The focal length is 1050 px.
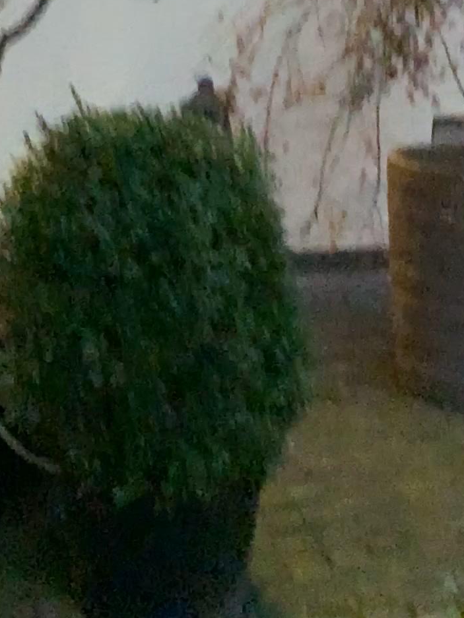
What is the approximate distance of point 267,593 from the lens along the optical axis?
2203 millimetres

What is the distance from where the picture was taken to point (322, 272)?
421cm

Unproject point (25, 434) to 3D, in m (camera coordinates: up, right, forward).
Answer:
(-0.24, -0.40, 2.12)

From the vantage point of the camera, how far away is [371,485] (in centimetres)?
264

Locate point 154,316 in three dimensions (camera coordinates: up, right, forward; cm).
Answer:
(-1, -13, 184)

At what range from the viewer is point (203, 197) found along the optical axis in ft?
6.06

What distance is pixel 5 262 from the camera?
1947 millimetres

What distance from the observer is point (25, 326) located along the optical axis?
76.1 inches

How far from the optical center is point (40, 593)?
218 cm

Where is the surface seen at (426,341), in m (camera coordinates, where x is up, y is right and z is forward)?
(-0.10, 0.59, 3.18)

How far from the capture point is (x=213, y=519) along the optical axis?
2.11m

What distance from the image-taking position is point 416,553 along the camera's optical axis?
2.41 m
